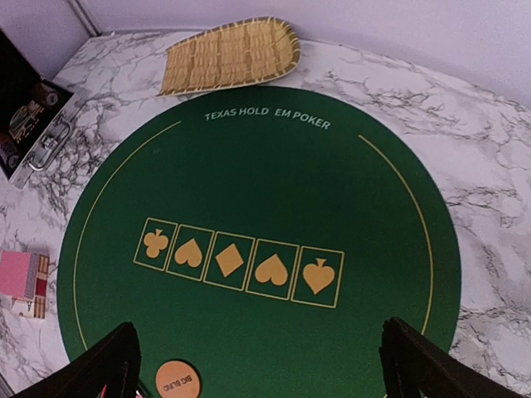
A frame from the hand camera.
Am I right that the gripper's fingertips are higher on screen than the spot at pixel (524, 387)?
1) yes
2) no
1
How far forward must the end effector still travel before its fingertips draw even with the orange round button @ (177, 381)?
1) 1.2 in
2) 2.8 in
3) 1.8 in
2
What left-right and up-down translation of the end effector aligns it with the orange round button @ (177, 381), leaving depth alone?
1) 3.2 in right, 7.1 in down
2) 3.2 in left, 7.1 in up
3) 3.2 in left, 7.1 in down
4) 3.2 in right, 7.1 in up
3
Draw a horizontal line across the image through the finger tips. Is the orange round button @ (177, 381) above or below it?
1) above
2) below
2
